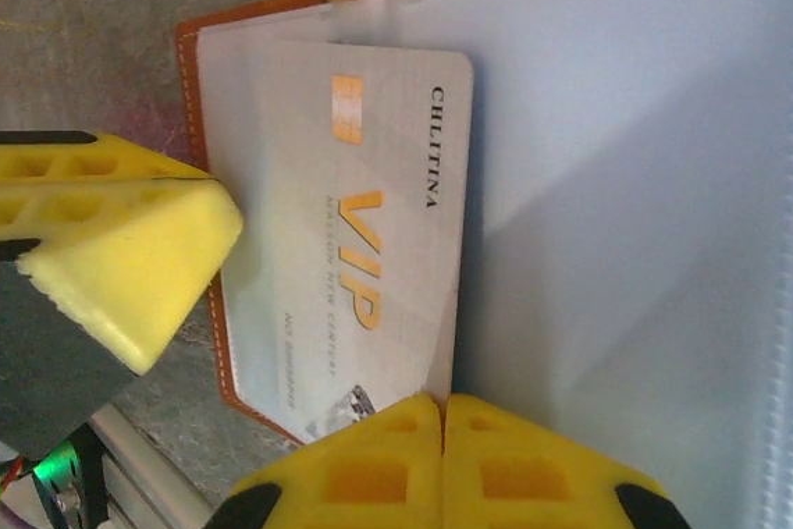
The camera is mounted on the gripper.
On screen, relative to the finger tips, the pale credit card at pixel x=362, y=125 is higher.
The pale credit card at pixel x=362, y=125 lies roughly 2.1 in from the fingertips.
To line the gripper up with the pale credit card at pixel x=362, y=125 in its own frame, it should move 0.6 in left and 1.8 in up.
